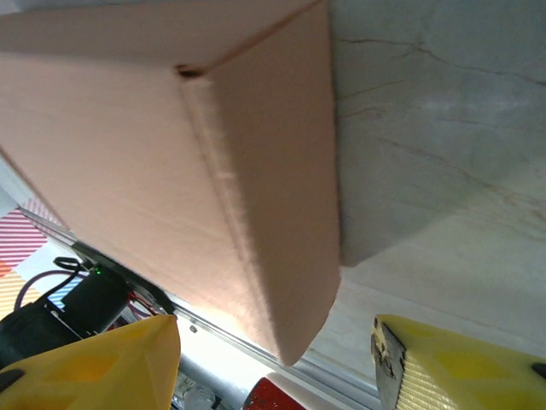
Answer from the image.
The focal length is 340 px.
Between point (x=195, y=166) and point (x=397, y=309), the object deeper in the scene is point (x=397, y=309).
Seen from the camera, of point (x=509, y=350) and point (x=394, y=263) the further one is point (x=394, y=263).
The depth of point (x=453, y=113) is 72 millimeters.
